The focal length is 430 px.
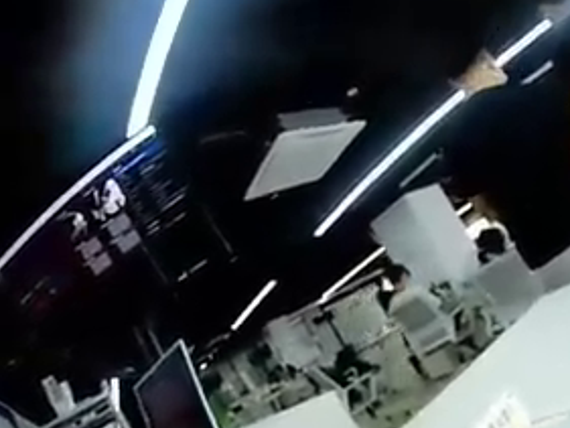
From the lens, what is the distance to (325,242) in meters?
5.172

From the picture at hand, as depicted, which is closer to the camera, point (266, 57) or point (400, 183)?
point (266, 57)

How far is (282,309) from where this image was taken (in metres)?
5.049

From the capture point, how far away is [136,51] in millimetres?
2283

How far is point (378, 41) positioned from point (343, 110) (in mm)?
841

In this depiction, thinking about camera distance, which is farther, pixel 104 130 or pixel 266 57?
pixel 266 57

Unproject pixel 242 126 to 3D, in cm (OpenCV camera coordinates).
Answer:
(-38.2, -73.2, 357.6)

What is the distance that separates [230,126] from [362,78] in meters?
1.207

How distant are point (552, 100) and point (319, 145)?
9.256 ft

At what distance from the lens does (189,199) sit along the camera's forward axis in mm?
960

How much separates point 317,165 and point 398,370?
2161 millimetres

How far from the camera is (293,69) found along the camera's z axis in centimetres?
324.6

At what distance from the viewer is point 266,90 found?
3335mm

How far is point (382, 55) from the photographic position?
3.487 metres

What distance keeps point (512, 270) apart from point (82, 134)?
2832 millimetres

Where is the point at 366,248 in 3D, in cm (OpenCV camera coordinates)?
(95.6, 40.5, 497.8)

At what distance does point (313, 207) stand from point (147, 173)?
14.088 feet

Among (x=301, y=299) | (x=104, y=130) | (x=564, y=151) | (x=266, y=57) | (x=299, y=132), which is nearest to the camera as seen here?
(x=564, y=151)

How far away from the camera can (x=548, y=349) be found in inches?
25.40

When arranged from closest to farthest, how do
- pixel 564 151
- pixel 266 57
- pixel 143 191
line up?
pixel 143 191 < pixel 564 151 < pixel 266 57

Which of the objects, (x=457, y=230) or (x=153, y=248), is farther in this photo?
(x=457, y=230)

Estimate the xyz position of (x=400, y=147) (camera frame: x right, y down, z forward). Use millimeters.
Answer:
(1238, -759, 4599)

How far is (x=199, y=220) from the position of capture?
0.967 meters
